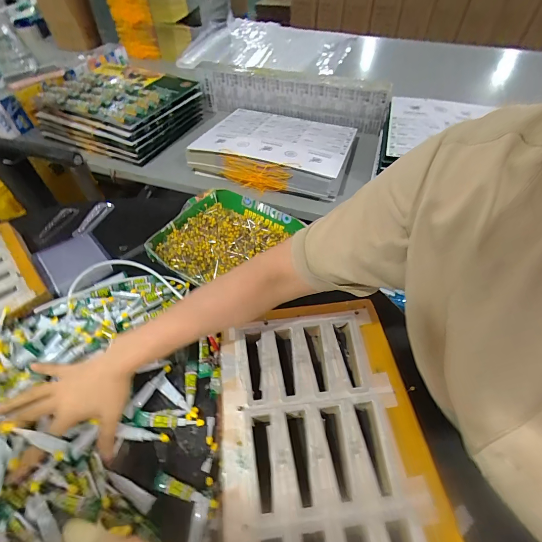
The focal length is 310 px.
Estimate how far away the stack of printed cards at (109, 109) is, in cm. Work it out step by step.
Endpoints: (41, 91), (194, 126)
True size ≈ 42.1 cm
Size in the image = √((194 − 41)² + (126 − 91)²) = 157 px
Distance from the camera = focal length × true size ÷ size in the image = 310 × 42.1 ÷ 157 = 83.1 cm
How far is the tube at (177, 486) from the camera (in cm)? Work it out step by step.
Endpoints: (155, 480), (197, 500)
True size ≈ 5.2 cm
Size in the image = √((197 − 155)² + (500 − 480)²) = 47 px
Distance from the camera = focal length × true size ÷ size in the image = 310 × 5.2 ÷ 47 = 34.3 cm
